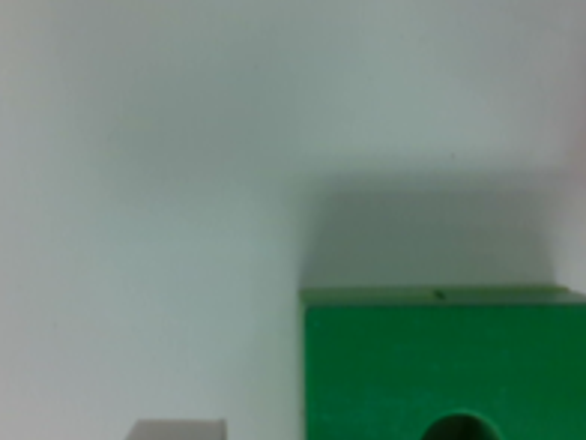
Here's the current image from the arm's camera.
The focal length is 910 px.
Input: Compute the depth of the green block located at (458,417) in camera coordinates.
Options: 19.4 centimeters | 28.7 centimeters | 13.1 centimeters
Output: 19.4 centimeters
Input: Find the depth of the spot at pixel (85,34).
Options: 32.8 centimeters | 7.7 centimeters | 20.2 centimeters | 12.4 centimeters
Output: 20.2 centimeters
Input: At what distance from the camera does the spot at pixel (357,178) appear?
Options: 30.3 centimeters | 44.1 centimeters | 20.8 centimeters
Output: 20.8 centimeters
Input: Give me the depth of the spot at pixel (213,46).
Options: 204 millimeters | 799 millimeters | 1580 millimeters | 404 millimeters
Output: 204 millimeters
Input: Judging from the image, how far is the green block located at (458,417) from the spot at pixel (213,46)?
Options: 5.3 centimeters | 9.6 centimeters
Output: 9.6 centimeters
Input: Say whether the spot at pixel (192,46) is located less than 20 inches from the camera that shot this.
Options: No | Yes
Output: Yes
